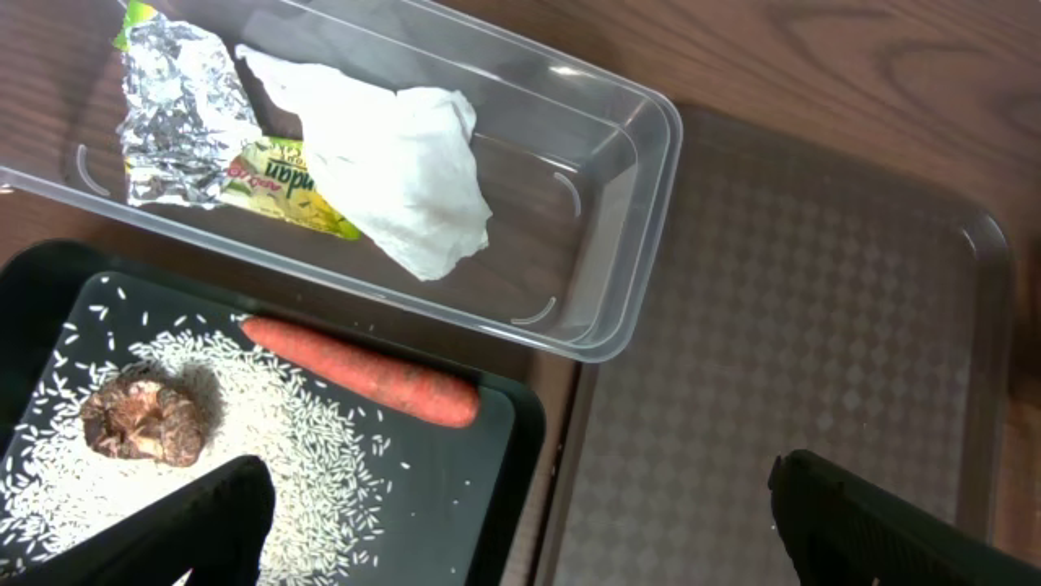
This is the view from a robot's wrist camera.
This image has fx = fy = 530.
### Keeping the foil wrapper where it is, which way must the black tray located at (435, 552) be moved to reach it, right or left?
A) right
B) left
B

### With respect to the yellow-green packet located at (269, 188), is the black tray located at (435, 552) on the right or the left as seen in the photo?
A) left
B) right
B

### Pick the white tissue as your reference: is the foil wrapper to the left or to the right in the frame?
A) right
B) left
B

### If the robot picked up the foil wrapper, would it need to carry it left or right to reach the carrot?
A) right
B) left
A

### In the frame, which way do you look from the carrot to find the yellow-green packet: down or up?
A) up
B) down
A

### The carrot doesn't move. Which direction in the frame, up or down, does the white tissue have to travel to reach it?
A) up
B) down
B

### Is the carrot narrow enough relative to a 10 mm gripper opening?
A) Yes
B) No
B

